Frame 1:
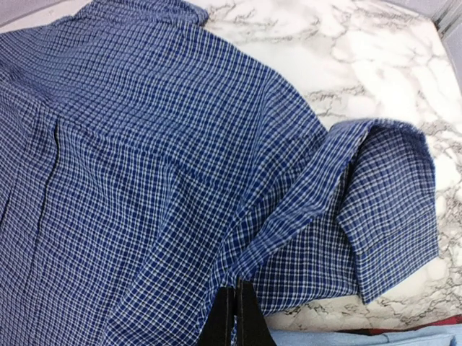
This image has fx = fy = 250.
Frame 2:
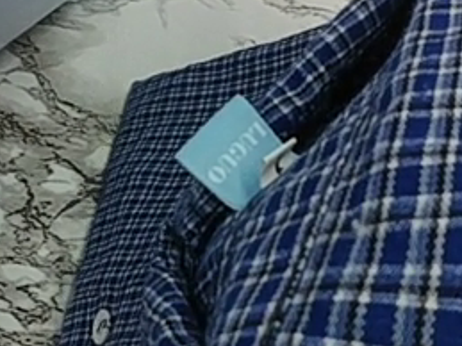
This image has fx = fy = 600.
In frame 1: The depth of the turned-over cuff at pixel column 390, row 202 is 17.0 cm.
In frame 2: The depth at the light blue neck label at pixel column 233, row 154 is 11.9 cm.
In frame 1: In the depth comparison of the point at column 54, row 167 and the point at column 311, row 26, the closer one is the point at column 54, row 167.
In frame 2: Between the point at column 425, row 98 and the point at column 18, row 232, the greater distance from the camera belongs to the point at column 18, row 232.
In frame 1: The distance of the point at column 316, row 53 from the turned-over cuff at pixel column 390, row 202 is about 17.0 cm.
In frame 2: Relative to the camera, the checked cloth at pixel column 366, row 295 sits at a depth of 7.5 cm.
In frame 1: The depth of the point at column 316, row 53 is 23.5 cm.
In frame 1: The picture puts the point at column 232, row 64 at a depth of 22.5 cm.
